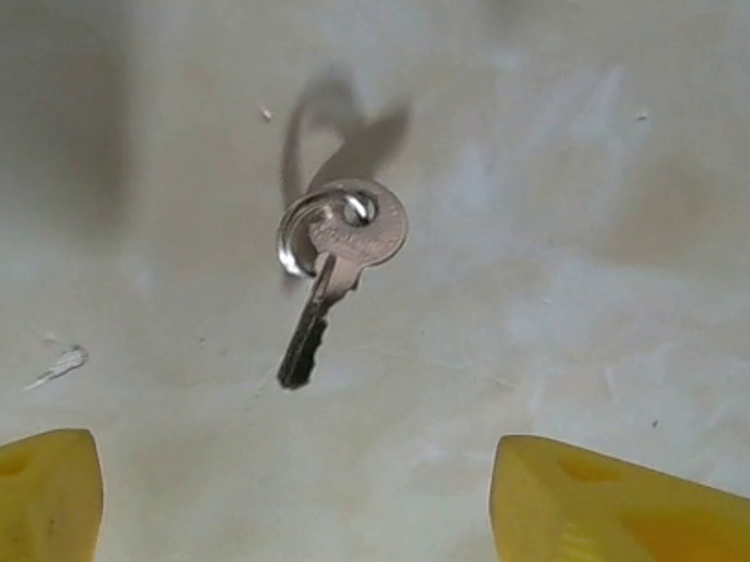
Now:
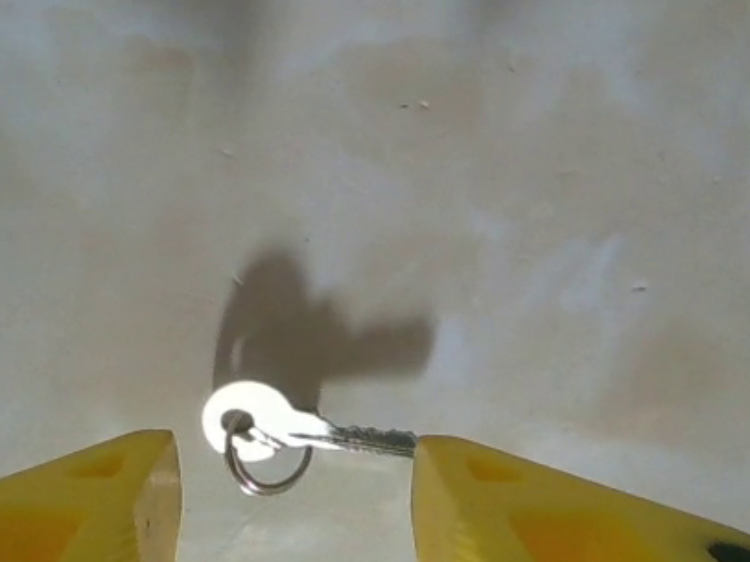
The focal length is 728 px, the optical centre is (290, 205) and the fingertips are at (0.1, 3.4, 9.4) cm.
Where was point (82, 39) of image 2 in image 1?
out of view
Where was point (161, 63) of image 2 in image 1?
out of view
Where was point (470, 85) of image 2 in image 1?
out of view
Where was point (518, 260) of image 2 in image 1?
[532, 89]
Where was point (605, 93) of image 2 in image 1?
out of view
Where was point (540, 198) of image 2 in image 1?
[549, 29]
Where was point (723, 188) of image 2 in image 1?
[709, 22]
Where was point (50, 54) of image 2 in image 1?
out of view
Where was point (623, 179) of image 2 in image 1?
[623, 12]
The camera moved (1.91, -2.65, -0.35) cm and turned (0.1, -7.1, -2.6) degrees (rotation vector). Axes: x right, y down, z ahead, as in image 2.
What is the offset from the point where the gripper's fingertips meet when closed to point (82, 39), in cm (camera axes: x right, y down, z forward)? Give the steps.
In image 1: out of view, so can't triangulate
Depth by eye ≈ 11.3 cm
Right of the camera = (x − centre x) × depth ÷ focal length = (82 − 290) × 11.3 ÷ 728 = -3.2 cm
Down from the camera = (y − centre y) × depth ÷ focal length = (39 − 205) × 11.3 ÷ 728 = -2.6 cm
From the fingertips = (right, down, depth) − fingertips = (-3.2, -2.6, 11.3) − (0.1, 3.4, 9.4) = (-3.3, -6.0, 1.9) cm
Is that point where the fingertips would close? no
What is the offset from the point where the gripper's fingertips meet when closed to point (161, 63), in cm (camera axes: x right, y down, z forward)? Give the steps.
In image 1: out of view, so can't triangulate
Depth by eye ≈ 11.4 cm
Right of the camera = (x − centre x) × depth ÷ focal length = (161 − 290) × 11.4 ÷ 728 = -2.0 cm
Down from the camera = (y − centre y) × depth ÷ focal length = (63 − 205) × 11.4 ÷ 728 = -2.2 cm
From the fingertips = (right, down, depth) − fingertips = (-2.0, -2.2, 11.4) − (0.1, 3.4, 9.4) = (-2.1, -5.6, 2.0) cm
Is that point where the fingertips would close? no
